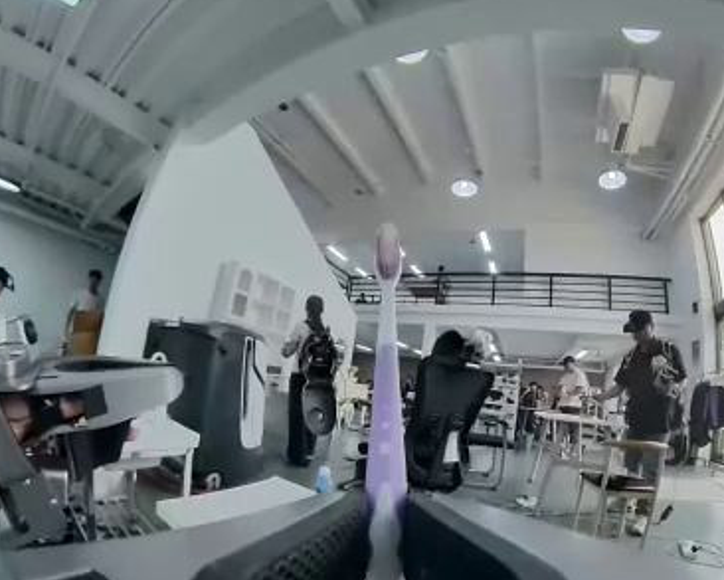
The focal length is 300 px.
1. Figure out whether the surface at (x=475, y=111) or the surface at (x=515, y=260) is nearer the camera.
The surface at (x=475, y=111)
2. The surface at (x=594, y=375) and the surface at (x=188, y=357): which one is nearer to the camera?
The surface at (x=188, y=357)
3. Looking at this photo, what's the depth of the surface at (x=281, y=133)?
~20.3 feet
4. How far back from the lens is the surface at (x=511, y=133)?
~18.0 feet
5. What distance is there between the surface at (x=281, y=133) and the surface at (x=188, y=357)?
~19.4 feet
